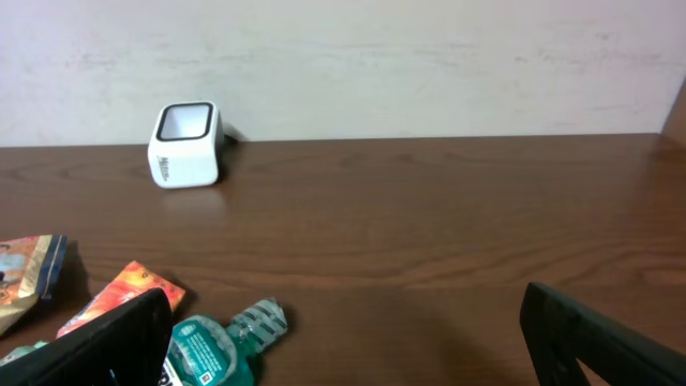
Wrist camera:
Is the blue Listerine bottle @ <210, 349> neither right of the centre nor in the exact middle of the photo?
Yes
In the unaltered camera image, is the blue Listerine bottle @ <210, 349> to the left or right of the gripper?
Left
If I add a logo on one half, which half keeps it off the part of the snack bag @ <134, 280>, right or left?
Right
